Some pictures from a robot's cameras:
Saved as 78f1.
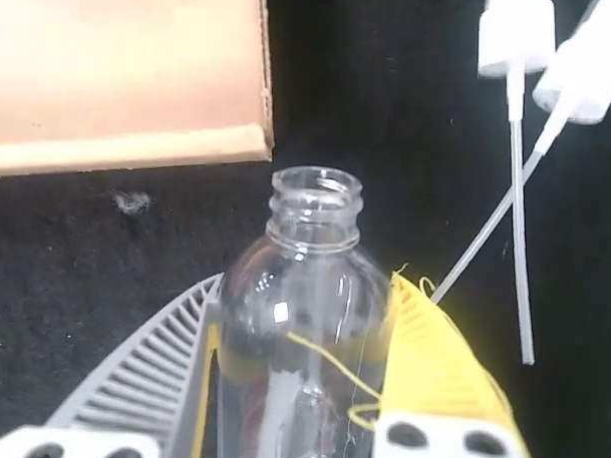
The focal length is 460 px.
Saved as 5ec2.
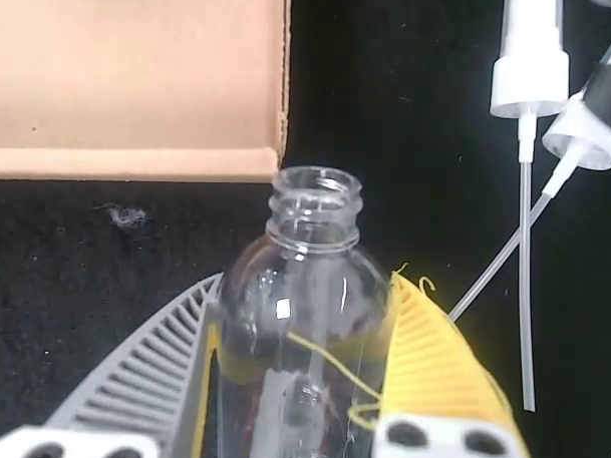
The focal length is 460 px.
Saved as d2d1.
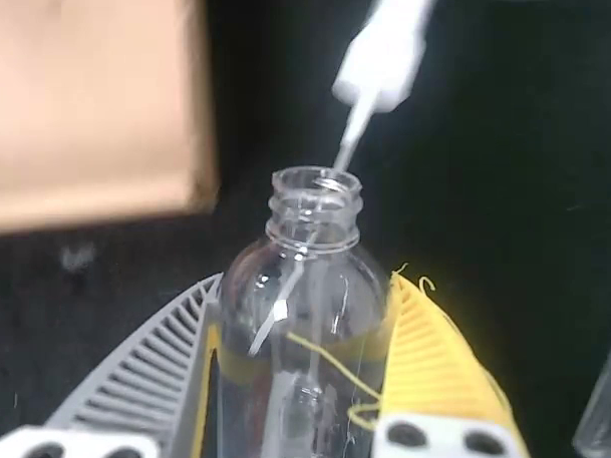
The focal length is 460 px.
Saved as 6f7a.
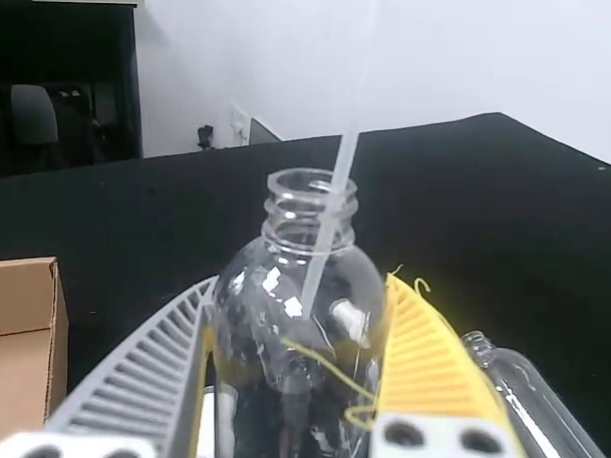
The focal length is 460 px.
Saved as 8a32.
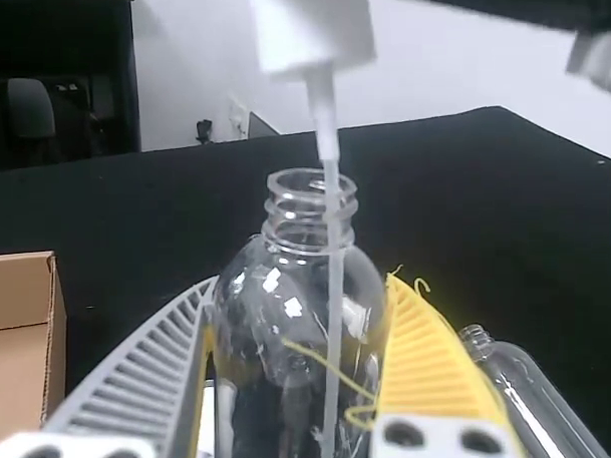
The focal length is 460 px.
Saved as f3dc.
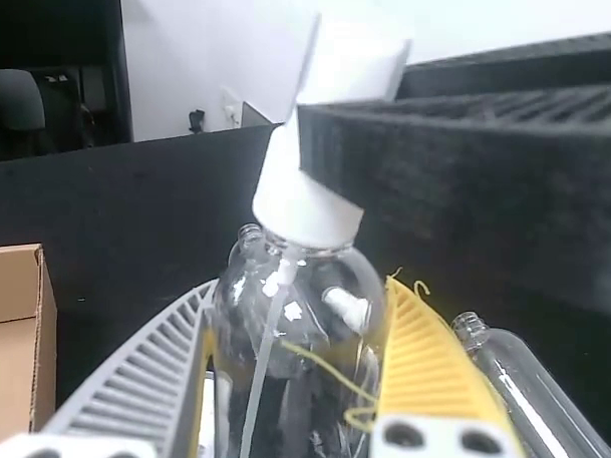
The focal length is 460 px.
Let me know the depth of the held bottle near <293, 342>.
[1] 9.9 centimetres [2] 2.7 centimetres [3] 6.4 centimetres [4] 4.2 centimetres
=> 1
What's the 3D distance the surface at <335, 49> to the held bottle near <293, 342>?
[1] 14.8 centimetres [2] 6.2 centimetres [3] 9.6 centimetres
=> 2
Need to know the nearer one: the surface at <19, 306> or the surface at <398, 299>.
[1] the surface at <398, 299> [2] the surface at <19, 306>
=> 1
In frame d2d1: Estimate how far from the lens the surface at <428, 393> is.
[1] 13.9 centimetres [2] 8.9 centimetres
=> 2
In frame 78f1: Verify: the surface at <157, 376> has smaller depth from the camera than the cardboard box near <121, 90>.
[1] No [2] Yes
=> 2
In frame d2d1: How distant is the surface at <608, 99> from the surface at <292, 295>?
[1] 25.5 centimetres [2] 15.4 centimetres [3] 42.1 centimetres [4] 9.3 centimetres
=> 2
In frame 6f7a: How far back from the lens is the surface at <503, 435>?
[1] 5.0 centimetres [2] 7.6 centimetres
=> 2
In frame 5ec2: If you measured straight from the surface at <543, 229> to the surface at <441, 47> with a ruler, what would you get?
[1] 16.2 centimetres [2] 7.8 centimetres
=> 2
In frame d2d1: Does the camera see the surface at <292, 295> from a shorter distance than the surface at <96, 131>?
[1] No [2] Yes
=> 2
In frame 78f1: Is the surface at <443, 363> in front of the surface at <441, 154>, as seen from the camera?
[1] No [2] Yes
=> 2
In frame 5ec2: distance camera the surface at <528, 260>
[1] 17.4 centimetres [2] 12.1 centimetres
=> 1
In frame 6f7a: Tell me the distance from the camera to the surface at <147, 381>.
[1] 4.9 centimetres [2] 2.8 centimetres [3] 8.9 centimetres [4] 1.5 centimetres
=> 3
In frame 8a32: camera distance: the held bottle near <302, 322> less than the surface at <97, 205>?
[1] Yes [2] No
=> 1
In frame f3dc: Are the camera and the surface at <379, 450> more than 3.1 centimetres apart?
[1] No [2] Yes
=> 2
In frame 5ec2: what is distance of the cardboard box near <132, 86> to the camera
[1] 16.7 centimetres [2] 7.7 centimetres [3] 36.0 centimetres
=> 1
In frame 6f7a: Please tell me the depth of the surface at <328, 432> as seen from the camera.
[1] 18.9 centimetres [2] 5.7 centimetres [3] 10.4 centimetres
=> 3
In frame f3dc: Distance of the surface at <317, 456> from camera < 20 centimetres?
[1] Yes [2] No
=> 1
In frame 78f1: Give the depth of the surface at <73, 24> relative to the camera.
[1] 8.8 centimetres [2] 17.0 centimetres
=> 2
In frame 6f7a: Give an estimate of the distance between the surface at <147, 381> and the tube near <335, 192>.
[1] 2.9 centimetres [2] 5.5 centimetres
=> 2
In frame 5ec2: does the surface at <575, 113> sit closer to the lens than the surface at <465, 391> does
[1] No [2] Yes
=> 1
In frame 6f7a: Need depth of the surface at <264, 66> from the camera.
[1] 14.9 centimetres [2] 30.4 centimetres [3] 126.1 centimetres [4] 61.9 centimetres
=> 3
